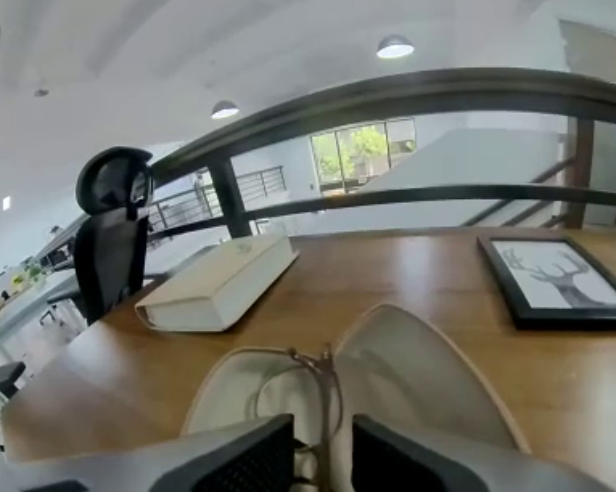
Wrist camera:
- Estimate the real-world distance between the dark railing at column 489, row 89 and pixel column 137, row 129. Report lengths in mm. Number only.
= 5866
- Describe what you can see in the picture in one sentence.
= A beige item with a thin brown cord lies on a wooden table near the gripper, with a thick cream book-like box, a framed deer picture, a black office chair and dark railings around it.
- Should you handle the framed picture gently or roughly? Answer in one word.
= Gently
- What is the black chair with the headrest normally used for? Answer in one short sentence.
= It is normally used for sitting at a desk.
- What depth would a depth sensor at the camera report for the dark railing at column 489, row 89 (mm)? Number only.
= 332
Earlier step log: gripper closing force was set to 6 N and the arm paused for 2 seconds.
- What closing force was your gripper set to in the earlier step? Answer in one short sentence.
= The gripper closing force was set to 6 N.
